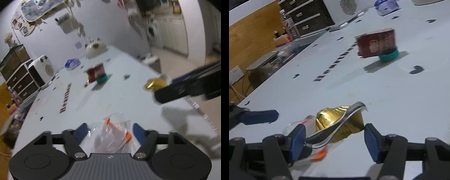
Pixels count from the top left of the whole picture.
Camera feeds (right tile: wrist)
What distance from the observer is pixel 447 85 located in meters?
0.249

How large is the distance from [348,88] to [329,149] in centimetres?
15.6

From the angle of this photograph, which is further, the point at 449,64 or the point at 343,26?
the point at 343,26

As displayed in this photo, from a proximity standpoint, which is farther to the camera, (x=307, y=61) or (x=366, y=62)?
(x=307, y=61)

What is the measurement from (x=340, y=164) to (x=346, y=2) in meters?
0.830

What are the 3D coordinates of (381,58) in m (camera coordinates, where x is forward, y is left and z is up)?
(0.406, -0.094, 0.071)

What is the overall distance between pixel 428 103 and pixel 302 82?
37.4 centimetres

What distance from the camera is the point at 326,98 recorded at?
15.37 inches

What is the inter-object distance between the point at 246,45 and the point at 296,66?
773 millimetres

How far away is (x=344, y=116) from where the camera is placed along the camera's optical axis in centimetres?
14.3

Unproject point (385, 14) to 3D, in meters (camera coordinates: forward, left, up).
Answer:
(0.736, -0.200, 0.325)

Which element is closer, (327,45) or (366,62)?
(366,62)

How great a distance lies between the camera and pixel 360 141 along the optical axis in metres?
0.248

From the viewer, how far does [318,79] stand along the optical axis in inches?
19.45

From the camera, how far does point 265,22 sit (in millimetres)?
1293

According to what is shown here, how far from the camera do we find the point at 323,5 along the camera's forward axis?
810 millimetres

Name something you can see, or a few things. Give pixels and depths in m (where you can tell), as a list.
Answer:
- clear wrapper (307, 128)
- dark red packet (375, 42): 0.380 m
- teal lid (389, 55): 0.392 m
- crumpled gold foil cup (329, 117): 0.145 m
- white heater (340, 2): 0.836 m

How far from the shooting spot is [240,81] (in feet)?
3.888
